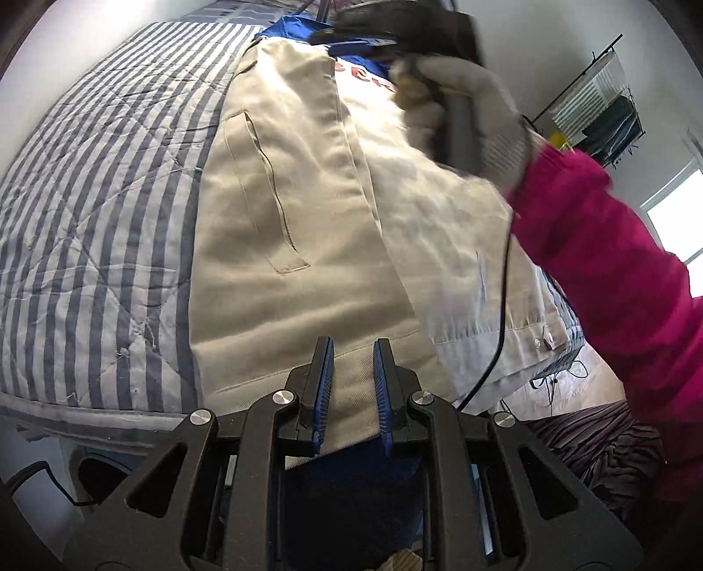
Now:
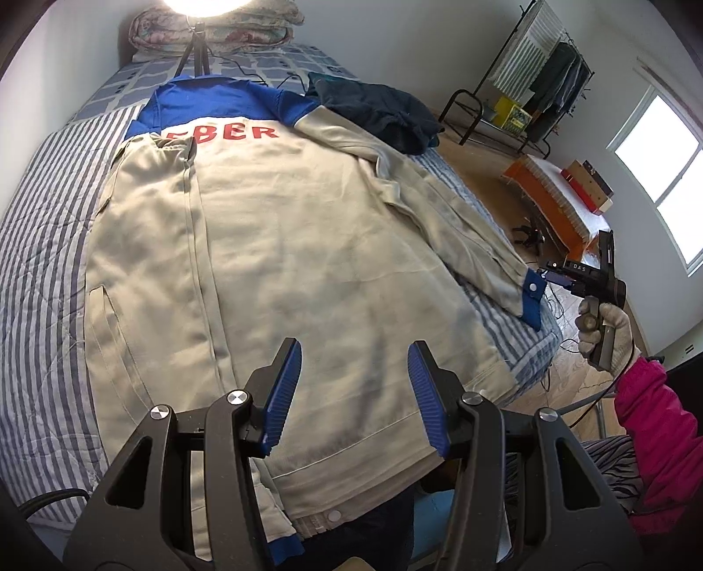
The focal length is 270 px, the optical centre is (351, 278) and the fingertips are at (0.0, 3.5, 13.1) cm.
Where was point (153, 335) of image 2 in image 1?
[302, 176]
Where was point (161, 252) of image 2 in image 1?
[308, 123]
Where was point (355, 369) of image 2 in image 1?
[473, 274]
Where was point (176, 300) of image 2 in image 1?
[324, 164]
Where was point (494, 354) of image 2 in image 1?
[556, 310]
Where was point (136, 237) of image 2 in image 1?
[283, 102]
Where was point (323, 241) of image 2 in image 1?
[443, 176]
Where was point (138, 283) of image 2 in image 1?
[285, 132]
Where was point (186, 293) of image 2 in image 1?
[338, 159]
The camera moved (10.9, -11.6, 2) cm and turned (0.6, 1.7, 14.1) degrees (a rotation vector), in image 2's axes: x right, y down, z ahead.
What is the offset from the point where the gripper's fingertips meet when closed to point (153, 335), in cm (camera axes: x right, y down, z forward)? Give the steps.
In image 1: (302, 176)
Lens distortion: too large to triangulate
Estimated depth ≈ 18.6 cm
Right of the camera ≈ -17.4 cm
Down from the camera ≈ 5.0 cm
Offset = (right, down, depth) - fingertips = (-17.4, 5.0, 18.6) - (0.0, 3.5, 13.1) = (-17.4, 1.5, 5.5) cm
Is that point where the fingertips would close? no
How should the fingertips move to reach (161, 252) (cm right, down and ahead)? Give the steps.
In image 1: (308, 123)
Lens distortion: too large to triangulate
Estimated depth ≈ 22.4 cm
Right of the camera ≈ -19.4 cm
Down from the camera ≈ -2.7 cm
Offset = (right, down, depth) - fingertips = (-19.4, -2.7, 22.4) - (0.0, 3.5, 13.1) = (-19.4, -6.2, 9.3) cm
Is that point where the fingertips would close? no
